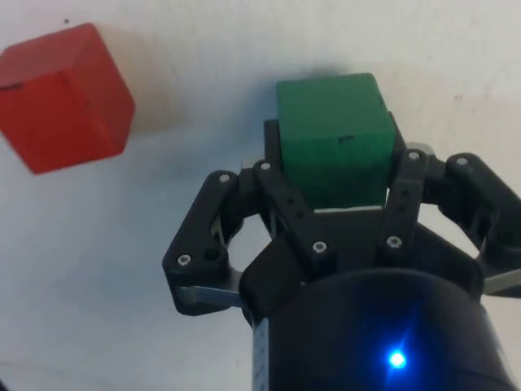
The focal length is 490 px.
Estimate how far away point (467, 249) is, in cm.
37.7
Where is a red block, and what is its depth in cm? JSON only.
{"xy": [67, 107], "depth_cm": 22.2}
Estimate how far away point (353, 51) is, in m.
0.263
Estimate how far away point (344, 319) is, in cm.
11.1
